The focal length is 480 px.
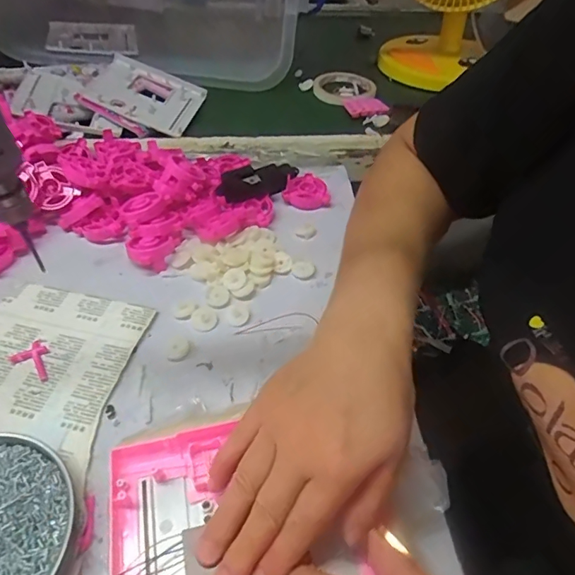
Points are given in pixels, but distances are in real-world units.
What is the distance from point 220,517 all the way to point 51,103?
601 millimetres

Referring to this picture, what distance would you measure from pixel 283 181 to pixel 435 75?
42.7cm

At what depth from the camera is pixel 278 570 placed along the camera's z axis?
0.26 metres

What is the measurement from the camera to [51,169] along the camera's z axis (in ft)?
1.75

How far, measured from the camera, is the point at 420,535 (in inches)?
12.60

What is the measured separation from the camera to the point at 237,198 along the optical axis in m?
0.54

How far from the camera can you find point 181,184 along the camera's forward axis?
518 millimetres

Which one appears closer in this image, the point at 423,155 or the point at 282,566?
the point at 282,566

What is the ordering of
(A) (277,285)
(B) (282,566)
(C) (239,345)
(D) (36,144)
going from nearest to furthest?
(B) (282,566) → (C) (239,345) → (A) (277,285) → (D) (36,144)

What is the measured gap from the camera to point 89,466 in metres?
0.35

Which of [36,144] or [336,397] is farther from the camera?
[36,144]

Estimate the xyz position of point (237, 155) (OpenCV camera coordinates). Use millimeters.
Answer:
(-63, -168, 602)

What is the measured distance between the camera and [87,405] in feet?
1.25

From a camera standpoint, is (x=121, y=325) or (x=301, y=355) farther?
(x=121, y=325)

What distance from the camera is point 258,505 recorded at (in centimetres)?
26.6

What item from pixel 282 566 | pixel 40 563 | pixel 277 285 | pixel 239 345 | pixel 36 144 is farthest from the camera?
pixel 36 144

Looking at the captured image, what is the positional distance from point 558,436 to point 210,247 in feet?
1.16

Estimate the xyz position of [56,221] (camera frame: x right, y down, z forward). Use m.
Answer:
(-0.256, -0.073, 0.528)

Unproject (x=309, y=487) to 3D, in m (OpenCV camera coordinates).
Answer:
(0.012, 0.109, 0.258)

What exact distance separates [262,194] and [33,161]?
25.4 centimetres

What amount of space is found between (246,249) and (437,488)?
0.941ft

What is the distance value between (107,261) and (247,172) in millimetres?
186

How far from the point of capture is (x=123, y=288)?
0.47 m
